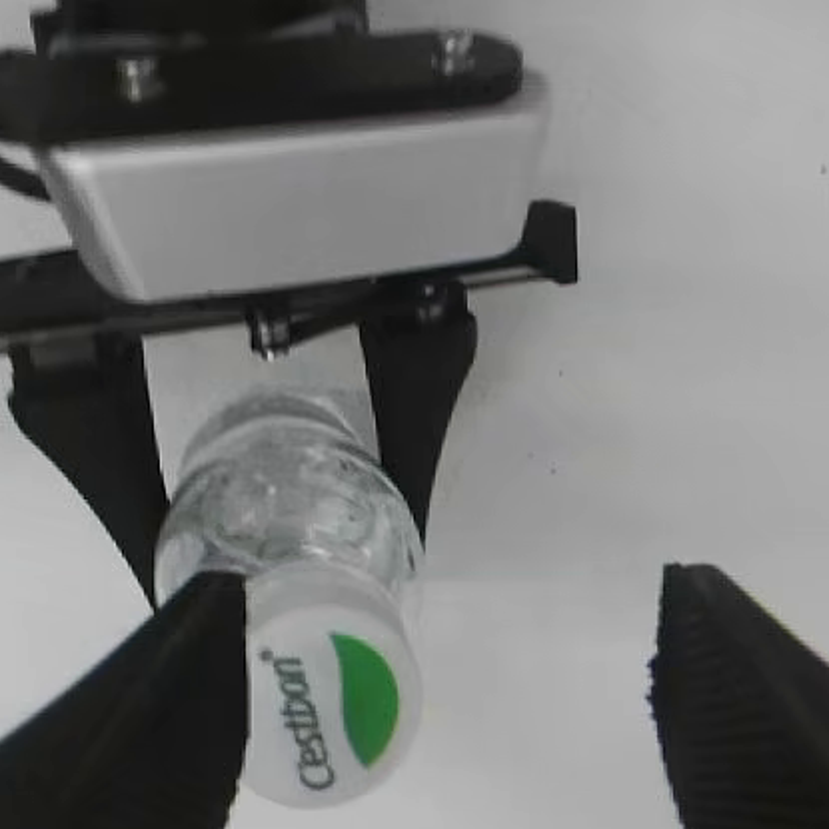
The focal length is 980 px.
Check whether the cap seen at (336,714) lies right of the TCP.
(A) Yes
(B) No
(B) No
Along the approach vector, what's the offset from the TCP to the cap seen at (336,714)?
1.4 cm
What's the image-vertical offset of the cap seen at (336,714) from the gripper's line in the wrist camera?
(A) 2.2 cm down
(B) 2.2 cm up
(A) 2.2 cm down
